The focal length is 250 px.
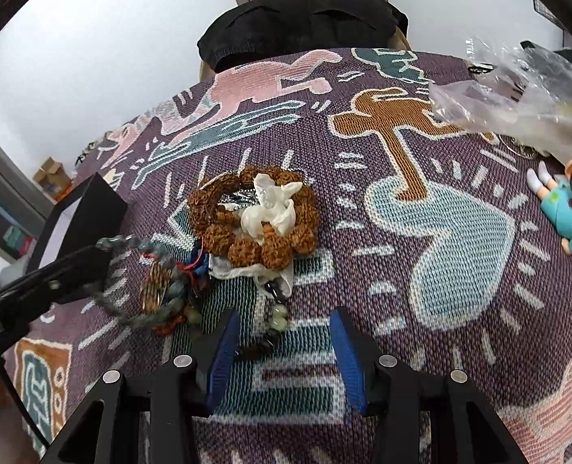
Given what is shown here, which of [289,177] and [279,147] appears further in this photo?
[279,147]

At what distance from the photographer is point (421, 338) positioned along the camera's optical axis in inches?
4.08

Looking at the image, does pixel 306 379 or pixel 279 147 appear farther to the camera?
pixel 279 147

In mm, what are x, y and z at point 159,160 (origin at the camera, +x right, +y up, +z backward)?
(-163, 96, -286)

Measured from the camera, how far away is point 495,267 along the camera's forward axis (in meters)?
0.110

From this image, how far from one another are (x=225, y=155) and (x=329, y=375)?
0.218 metres

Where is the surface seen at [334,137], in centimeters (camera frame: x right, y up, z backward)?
(4.4, 8.7, -21.3)

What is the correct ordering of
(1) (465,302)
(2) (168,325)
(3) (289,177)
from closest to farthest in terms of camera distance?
(1) (465,302) < (2) (168,325) < (3) (289,177)

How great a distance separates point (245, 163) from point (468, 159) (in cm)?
20.0

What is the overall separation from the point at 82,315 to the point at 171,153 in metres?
0.221

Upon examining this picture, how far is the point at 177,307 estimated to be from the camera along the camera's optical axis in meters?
0.135

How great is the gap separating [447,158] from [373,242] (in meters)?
0.107

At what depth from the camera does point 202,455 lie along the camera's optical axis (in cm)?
8.9

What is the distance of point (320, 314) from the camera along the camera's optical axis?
4.97 inches

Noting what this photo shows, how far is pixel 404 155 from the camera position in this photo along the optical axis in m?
0.180

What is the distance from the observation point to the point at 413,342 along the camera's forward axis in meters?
0.104

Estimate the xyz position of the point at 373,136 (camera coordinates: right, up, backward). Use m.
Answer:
(0.077, 0.086, -0.201)

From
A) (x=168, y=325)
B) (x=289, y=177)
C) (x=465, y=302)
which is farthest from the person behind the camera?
(x=289, y=177)

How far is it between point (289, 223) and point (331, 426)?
111 millimetres

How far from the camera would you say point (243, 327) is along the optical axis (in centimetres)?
13.3

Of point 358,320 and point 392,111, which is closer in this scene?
point 358,320

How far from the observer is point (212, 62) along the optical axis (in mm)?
453

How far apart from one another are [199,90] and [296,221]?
1.124ft
